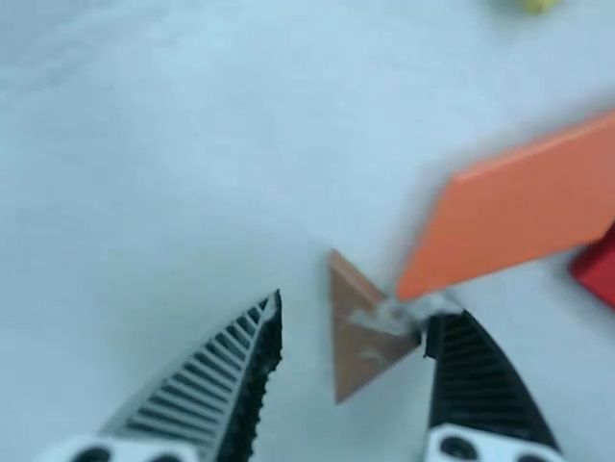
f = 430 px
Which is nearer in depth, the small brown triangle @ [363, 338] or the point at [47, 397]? The small brown triangle @ [363, 338]
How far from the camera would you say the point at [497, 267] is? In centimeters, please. 10.2 centimetres
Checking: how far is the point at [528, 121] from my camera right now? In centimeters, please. 9.4 centimetres
